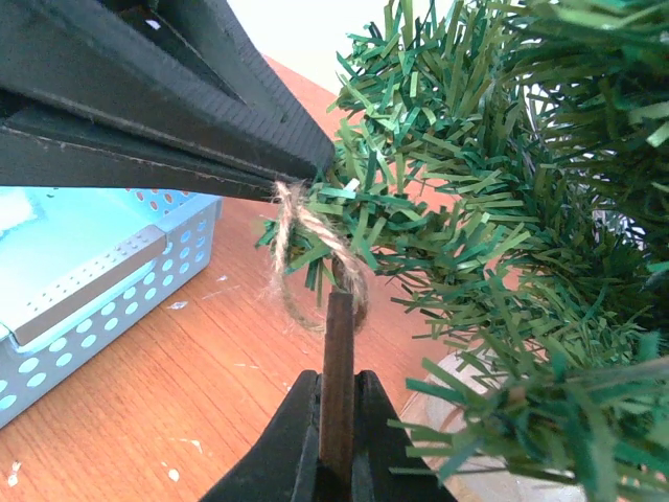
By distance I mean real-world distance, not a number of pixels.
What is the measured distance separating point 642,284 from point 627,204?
1.00 inches

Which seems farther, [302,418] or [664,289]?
[664,289]

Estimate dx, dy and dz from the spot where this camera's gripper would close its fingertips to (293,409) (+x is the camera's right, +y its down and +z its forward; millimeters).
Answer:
(-9, -4, -23)

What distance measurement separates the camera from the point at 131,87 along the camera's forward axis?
0.232ft

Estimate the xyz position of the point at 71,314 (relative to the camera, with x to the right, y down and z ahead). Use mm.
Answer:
(-120, 30, 185)

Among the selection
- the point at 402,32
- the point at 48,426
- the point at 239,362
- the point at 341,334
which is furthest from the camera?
the point at 239,362

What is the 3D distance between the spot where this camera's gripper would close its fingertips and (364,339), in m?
0.204

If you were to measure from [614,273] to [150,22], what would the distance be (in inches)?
5.82

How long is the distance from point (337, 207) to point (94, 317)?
0.183 meters

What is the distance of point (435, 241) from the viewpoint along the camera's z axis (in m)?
0.113

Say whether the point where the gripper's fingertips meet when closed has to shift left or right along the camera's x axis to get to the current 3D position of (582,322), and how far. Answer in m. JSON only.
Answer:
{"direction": "right", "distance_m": 0.073}

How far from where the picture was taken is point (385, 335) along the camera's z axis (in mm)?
303

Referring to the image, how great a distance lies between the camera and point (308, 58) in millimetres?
610

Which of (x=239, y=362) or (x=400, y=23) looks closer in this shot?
(x=400, y=23)

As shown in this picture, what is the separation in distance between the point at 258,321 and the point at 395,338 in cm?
10.1

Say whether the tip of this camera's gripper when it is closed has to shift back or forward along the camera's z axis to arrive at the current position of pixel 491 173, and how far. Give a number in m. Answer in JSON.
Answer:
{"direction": "forward", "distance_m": 0.028}

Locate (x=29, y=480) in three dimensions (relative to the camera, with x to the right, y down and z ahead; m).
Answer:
(-0.146, 0.111, 0.195)

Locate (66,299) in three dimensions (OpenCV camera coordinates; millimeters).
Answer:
(-117, 22, 177)

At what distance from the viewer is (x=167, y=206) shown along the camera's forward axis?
0.303 m

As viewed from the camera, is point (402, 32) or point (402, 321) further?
point (402, 321)

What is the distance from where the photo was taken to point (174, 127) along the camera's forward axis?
0.079 metres

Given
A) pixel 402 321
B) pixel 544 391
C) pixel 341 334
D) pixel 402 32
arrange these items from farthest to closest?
pixel 402 321 > pixel 402 32 > pixel 341 334 > pixel 544 391

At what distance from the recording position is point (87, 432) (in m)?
0.214

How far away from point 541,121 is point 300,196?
0.086 metres

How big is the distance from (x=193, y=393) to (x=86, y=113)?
0.204 meters

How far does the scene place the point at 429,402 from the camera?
0.216m

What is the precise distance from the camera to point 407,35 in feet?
0.388
